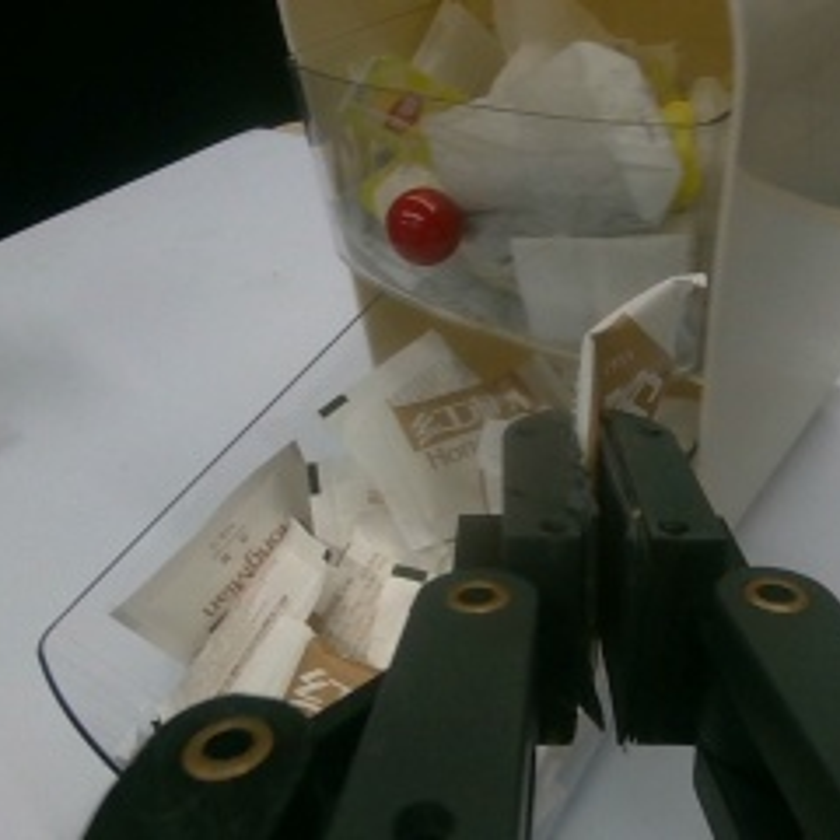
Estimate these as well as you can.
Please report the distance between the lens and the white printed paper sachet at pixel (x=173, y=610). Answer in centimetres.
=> Somewhere near 21.3 centimetres.
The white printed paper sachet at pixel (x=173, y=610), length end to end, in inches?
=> My estimate is 2.4 inches.
